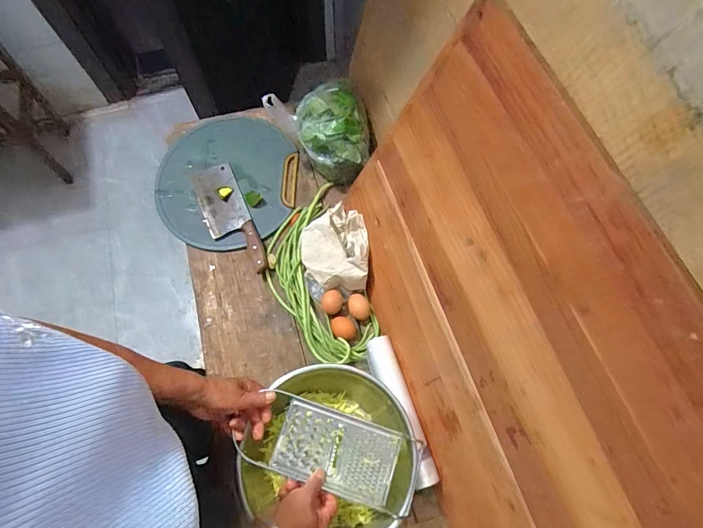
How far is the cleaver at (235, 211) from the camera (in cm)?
83.0
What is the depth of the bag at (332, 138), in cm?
84.1
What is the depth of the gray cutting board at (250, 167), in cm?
88.3
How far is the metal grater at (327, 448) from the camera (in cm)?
56.6
